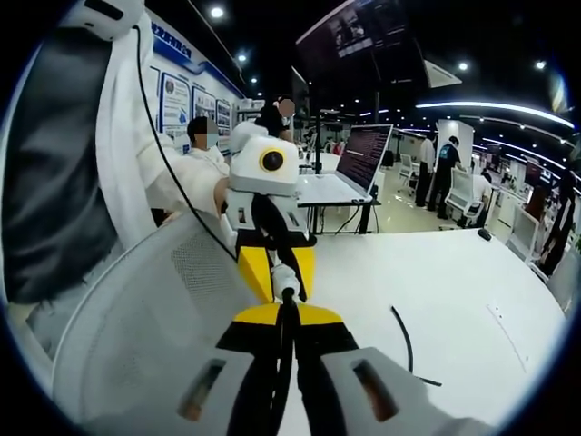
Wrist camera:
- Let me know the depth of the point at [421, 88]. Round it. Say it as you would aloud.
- Thirty-two centimetres
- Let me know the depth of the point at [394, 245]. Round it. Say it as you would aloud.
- Fifty-eight centimetres
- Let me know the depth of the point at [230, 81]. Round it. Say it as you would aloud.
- Three hundred five centimetres
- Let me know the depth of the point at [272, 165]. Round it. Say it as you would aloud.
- Twenty centimetres
